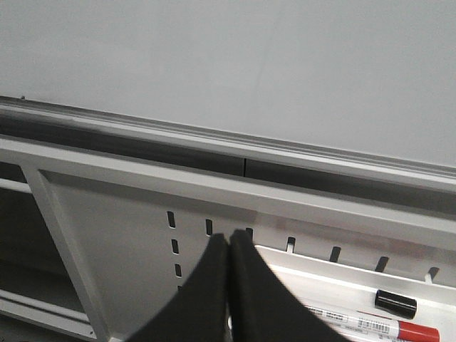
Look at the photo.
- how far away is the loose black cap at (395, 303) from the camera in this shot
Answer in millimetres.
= 313
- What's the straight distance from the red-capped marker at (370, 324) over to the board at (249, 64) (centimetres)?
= 23.9
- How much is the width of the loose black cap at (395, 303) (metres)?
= 0.017
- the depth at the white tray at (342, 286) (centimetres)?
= 33.2
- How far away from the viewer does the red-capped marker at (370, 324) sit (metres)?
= 0.299
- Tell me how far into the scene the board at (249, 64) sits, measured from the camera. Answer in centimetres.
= 23.2
